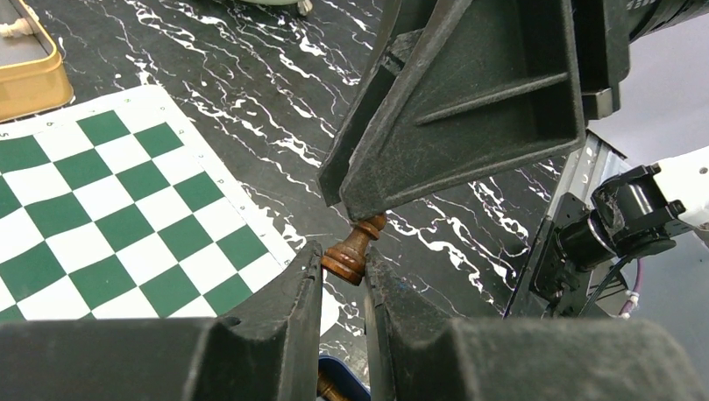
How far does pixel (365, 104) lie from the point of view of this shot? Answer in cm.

Around 14.4 cm.

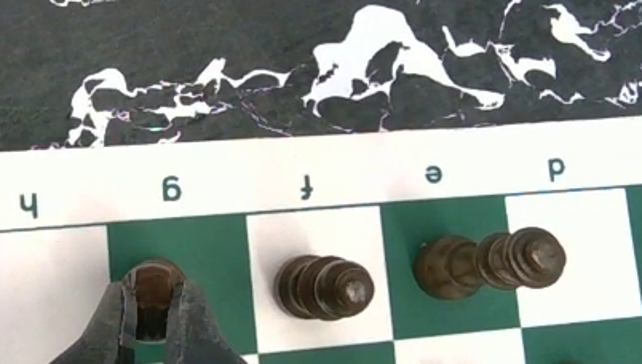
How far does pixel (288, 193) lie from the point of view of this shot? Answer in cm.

Around 18.9 cm.

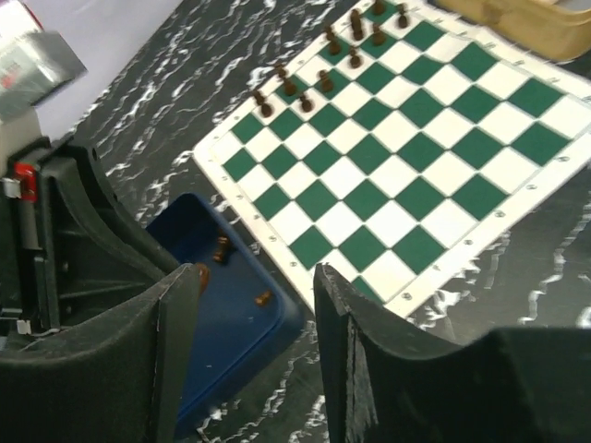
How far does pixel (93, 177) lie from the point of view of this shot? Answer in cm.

Around 23.3 cm.

